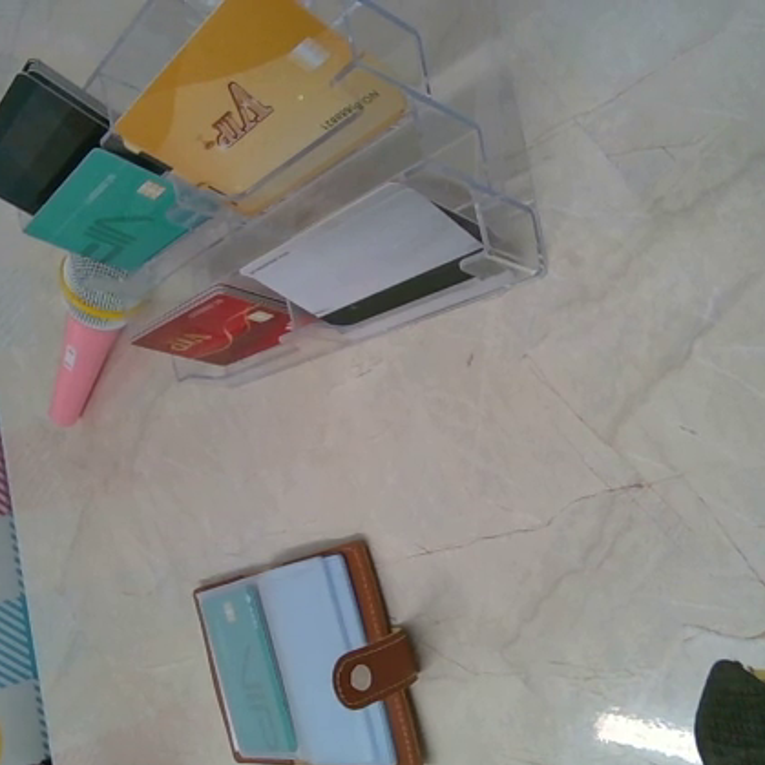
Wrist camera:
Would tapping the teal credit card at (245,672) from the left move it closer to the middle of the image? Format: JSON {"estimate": "yes"}
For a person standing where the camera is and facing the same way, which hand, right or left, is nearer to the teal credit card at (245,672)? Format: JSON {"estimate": "left"}
